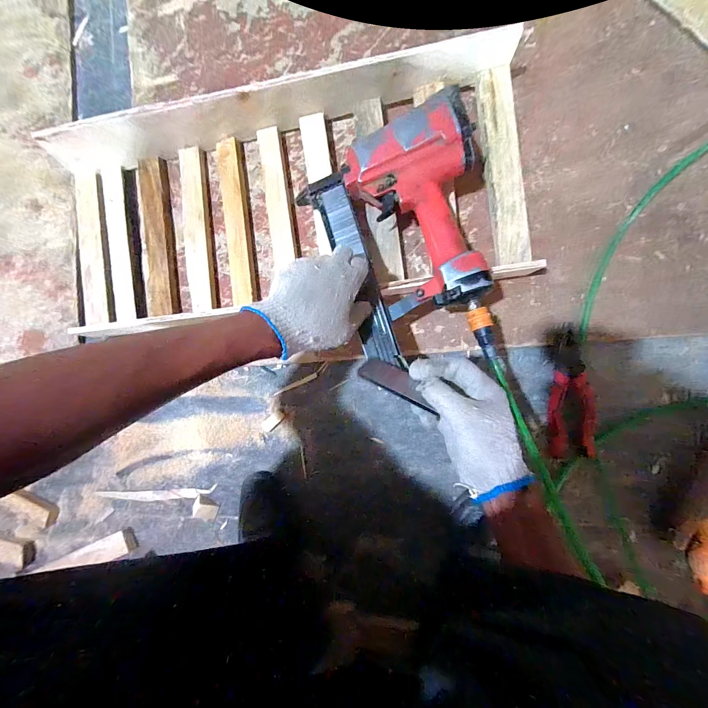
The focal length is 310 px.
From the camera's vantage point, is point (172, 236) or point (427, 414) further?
point (172, 236)

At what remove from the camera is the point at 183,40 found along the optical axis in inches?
20.64

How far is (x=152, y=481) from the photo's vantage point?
0.54 meters

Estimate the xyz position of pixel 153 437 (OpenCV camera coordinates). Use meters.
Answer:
(-0.356, 0.149, 0.544)

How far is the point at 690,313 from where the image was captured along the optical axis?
0.43 metres

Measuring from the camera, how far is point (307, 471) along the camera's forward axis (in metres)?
0.51

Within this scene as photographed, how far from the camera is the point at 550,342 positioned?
0.44m

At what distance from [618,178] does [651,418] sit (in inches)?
13.67

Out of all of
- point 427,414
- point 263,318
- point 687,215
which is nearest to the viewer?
point 263,318

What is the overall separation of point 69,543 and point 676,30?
1265 mm

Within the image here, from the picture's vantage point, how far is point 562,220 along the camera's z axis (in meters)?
0.45

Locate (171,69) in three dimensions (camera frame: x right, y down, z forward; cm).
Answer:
(-31.7, -49.1, 53.1)

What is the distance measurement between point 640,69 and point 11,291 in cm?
108.2

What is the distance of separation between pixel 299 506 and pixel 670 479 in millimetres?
534

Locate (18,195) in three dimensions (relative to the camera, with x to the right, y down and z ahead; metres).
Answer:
(-0.620, -0.293, 0.567)

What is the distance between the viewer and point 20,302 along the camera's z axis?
565 millimetres

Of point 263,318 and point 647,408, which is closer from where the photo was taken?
point 263,318

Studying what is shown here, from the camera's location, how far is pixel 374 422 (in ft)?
1.64

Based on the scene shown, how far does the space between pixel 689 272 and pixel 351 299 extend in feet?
1.56

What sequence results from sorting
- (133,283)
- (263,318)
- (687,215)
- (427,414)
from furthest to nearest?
1. (133,283)
2. (687,215)
3. (427,414)
4. (263,318)

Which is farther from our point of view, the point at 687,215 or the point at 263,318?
the point at 687,215

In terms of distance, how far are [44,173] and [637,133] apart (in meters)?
0.98

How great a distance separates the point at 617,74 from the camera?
1.449 ft
